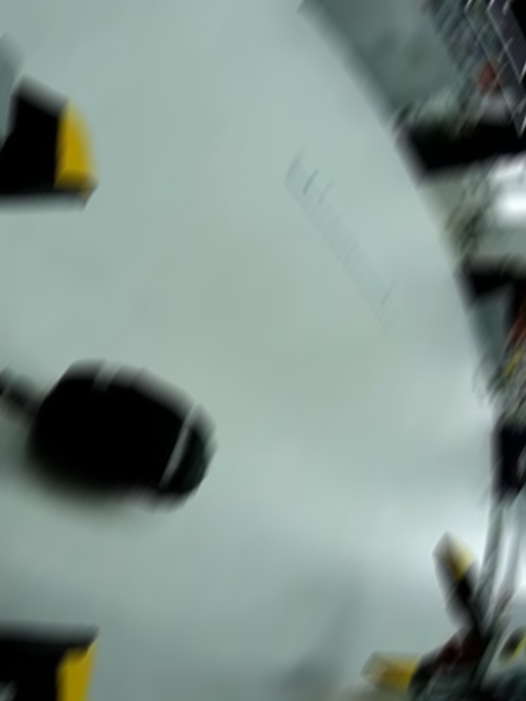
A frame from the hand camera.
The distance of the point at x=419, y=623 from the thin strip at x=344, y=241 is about 82 centimeters.
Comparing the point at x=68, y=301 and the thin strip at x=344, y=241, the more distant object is the thin strip at x=344, y=241.
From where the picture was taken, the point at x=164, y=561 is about 24 centimeters away.
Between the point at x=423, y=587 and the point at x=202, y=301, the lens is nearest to the point at x=202, y=301.
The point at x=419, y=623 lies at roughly 66 centimeters from the camera.
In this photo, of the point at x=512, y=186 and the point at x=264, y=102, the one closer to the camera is the point at x=264, y=102.
